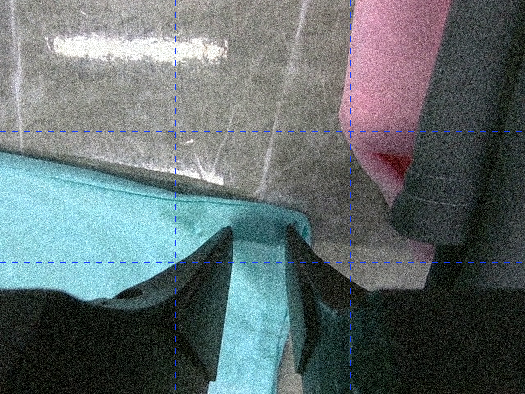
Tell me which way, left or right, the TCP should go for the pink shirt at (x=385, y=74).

That's right.

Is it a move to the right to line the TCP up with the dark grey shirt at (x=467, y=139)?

Yes.

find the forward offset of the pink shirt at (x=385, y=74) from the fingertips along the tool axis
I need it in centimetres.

That'd be 1.2 cm.

